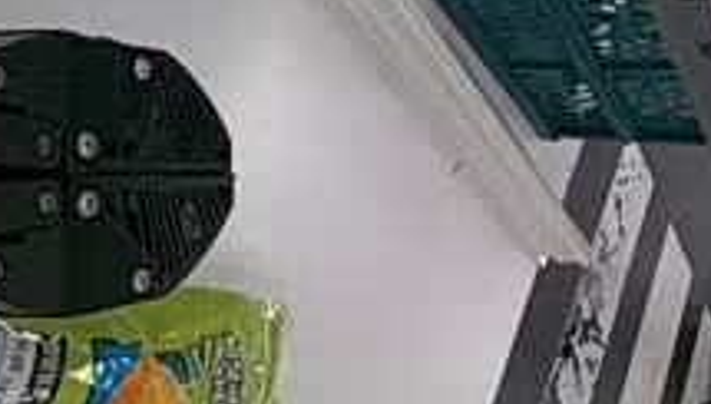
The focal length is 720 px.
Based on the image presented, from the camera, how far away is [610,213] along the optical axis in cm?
257.6

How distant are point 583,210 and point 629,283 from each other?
24.16 inches

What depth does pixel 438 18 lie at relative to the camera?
0.39 meters

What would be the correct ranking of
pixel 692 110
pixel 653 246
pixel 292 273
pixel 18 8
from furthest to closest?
pixel 653 246, pixel 692 110, pixel 292 273, pixel 18 8

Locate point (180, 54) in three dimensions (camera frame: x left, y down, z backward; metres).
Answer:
(0.067, -0.057, -0.287)

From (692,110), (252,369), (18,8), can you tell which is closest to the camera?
(18,8)

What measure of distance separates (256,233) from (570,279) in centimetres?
220.6

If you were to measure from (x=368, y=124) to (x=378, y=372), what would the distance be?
137mm

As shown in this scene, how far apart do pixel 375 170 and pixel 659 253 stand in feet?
9.94

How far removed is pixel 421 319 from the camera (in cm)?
42.8

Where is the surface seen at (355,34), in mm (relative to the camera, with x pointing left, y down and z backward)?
(-1, -84, -359)

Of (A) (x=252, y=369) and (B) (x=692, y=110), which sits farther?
(B) (x=692, y=110)

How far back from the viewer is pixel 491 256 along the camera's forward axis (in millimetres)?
481

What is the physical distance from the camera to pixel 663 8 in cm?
32.4

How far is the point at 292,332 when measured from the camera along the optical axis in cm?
34.9

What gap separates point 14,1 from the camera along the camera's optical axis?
24.0cm

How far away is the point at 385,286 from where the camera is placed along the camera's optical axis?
1.303 ft

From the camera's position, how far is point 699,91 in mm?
372

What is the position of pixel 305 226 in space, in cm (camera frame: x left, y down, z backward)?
(2.2, 1.1, -34.8)

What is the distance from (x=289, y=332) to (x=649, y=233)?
2.91 m

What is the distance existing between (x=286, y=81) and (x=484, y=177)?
17.2 cm

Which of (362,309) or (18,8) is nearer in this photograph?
(18,8)
